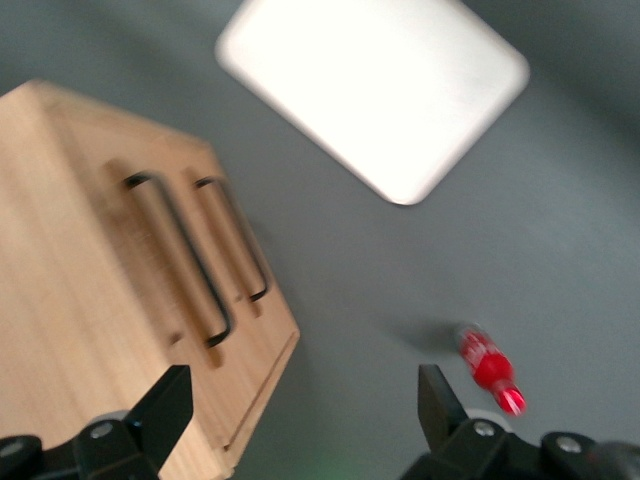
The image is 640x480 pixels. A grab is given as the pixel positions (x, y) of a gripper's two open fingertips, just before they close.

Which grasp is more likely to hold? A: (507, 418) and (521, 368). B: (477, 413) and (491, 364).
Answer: A

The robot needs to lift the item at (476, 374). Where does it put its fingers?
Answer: [[475, 391], [535, 384]]

